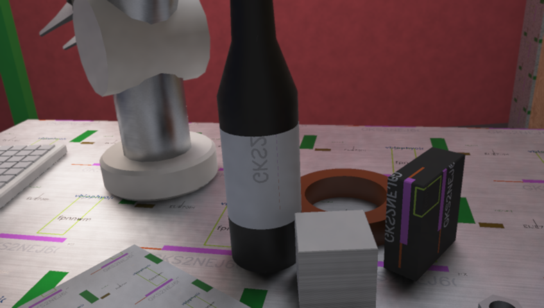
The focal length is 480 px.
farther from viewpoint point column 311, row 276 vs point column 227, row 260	Point column 227, row 260.
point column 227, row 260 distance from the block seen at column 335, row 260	0.116 meters.
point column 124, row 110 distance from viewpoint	0.493 meters.
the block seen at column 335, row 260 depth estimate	0.313 meters.
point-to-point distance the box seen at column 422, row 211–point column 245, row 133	0.136 meters.
